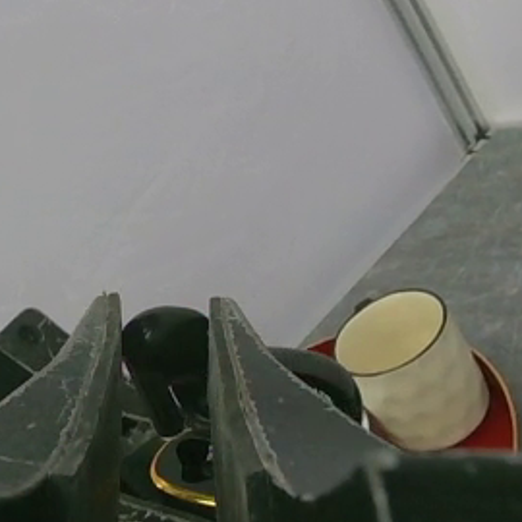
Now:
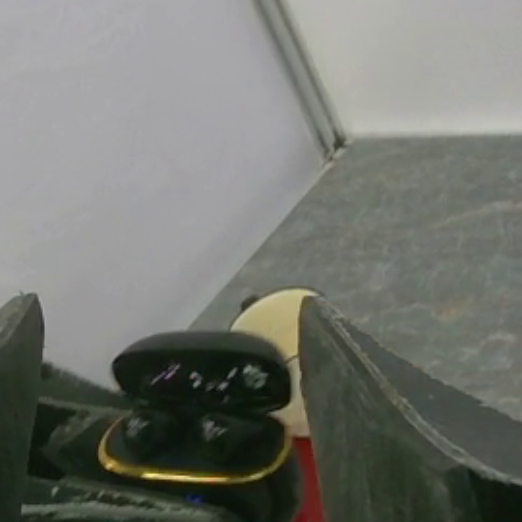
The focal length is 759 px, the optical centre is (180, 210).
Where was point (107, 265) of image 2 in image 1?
[226, 267]
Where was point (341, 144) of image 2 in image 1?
[483, 134]
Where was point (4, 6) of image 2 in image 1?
[114, 10]
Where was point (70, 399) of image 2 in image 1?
moved
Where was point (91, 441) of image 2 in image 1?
moved
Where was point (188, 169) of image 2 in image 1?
[311, 166]
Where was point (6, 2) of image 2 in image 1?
[116, 6]
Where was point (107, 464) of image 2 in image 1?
moved
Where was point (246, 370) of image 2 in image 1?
moved
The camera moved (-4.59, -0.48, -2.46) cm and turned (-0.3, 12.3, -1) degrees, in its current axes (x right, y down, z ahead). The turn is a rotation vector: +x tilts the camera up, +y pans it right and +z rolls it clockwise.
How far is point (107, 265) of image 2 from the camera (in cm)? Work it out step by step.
Same point in image 1: (226, 267)
Lens distortion: small
Without the rotation = (226, 267) rotated by (0.3, -12.3, 1) degrees = (61, 263)
Shift in x = 61 - 107 = -46 px
Pixels from centre = 61 - 180 = -119 px
Depth = (focal length · move right - pixels from centre · move ahead) / shift = (759 · (-4.59) - (-119) · (-2.46)) / (-46) = (-3483.81 - 292.74) / (-46) = -3776.55 / (-46) = 82.1 cm
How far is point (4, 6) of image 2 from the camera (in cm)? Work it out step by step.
Same point in image 1: (114, 10)
Lens distortion: small
Without the rotation = (114, 10) rotated by (0.3, -12.3, 1) degrees = (-52, -6)
Shift in x = -52 - 4 = -56 px
Pixels from centre = -52 - 180 = -232 px
Depth = (focal length · move right - pixels from centre · move ahead) / shift = (759 · (-4.59) - (-232) · (-2.46)) / (-56) = (-3483.81 - 570.72) / (-56) = -4054.53 / (-56) = 72.4 cm
